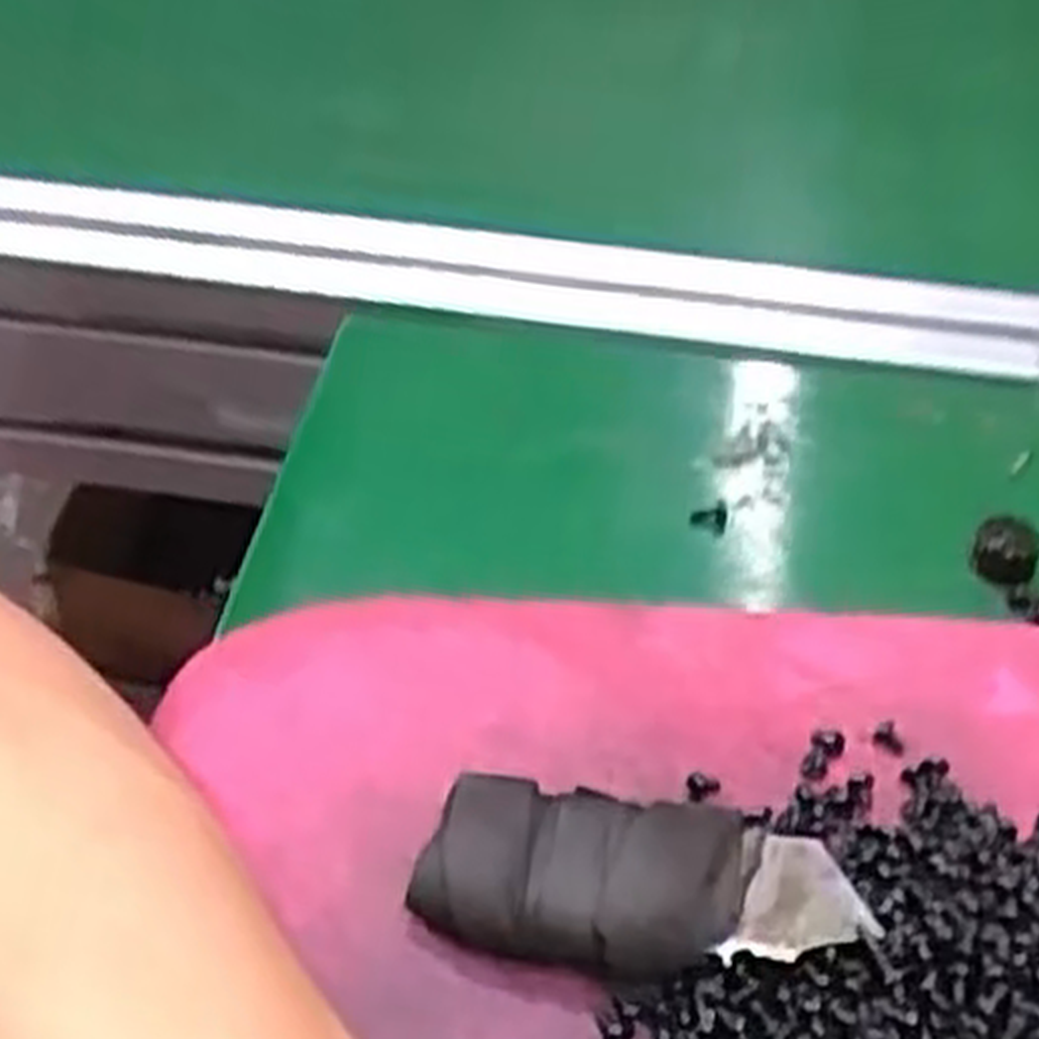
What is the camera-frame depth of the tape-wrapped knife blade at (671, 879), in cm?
25.7
